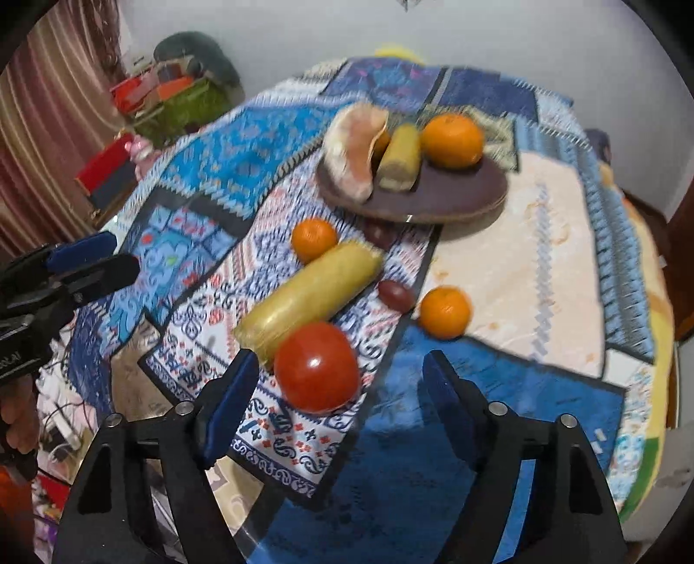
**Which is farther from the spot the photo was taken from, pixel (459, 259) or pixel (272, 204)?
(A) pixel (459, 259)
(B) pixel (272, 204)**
B

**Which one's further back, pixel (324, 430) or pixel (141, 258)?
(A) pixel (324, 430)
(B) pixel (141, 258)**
B

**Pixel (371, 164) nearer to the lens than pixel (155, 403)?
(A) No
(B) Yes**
A

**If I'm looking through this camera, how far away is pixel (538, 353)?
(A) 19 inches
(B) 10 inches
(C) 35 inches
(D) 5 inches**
D

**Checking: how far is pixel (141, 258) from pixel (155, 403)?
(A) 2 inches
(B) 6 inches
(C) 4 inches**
B

